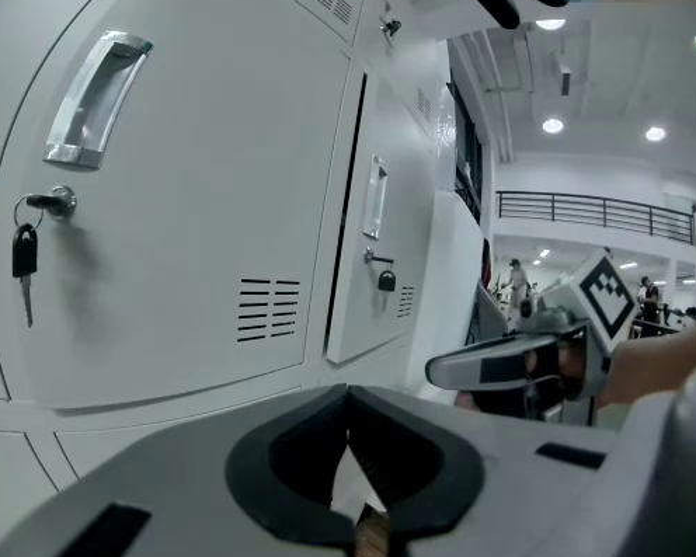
**Question:** Depth to pixel (x=400, y=136), please.
**Answer:** 31.1 cm.

**Question:** Estimate how far from the lens pixel (x=491, y=309) is.
**Answer:** 73.8 cm.

**Question:** how far away is pixel (x=392, y=261) from the camera in this shot
**Answer:** 25.9 cm.

**Question:** Pick the farther one: pixel (x=416, y=249) or pixel (x=336, y=376).
**Answer:** Pixel (x=416, y=249).

**Question:** Please report the distance between the lens and pixel (x=395, y=190).
**Answer:** 31.2 cm.

**Question:** What's the camera depth reading for pixel (x=373, y=365)?
**Answer:** 37.0 cm.

